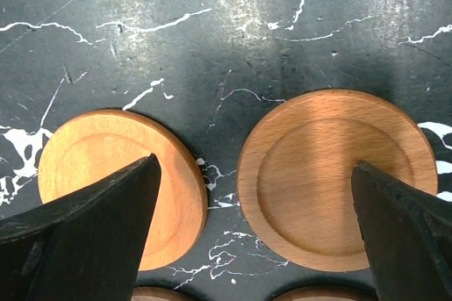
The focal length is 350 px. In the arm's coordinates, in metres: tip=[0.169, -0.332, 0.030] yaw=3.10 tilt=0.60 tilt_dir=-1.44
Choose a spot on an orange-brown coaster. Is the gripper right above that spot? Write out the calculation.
Orange-brown coaster: at (300, 155)
Where the gripper would land: (255, 162)
Gap right in the image ≈ 0.021 m
Gap up in the image ≈ 0.004 m
Image right, in the arm's axes = (cos(yaw), sin(yaw)) = (cos(3.10), sin(3.10)) = (-0.999, 0.042)
Image up, in the arm's axes = (-sin(yaw), cos(yaw)) = (-0.042, -0.999)
Move = gap right × image right + gap up × image up = 0.021 × (-0.999, 0.042) + 0.004 × (-0.042, -0.999) = (-0.021, -0.003) m
Target = tip + move = (0.169, -0.332) + (-0.021, -0.003) = (0.148, -0.335) m
Distance to move = √((-0.021)² + (-0.003)²) = 0.021 m
Lined up (within 0.02 m)? 0.021 ≥ 0.02, so no
